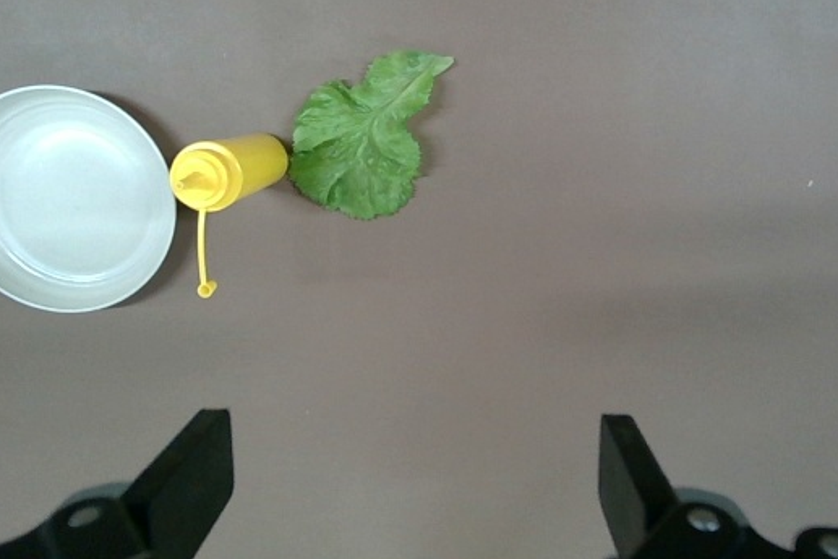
Tell me whether the jaws would still fall short of the leaf at (355, 153) once pushed 200 mm along their axis. Answer in JSON.
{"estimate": true}
After going 400 mm forward, am I still short of the yellow squeeze bottle at (219, 172)? Answer in JSON.
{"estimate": false}
Wrist camera view: which way, up or down, to aim the gripper at the yellow squeeze bottle at (219, 172)? Answer in JSON.
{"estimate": "up"}
